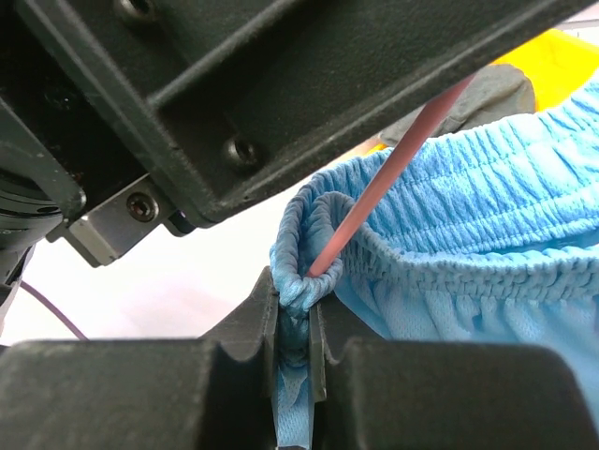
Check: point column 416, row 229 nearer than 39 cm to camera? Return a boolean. True
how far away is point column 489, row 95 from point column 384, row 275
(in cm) About 51.9 cm.
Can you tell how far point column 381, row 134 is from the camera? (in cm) About 64.0 cm.
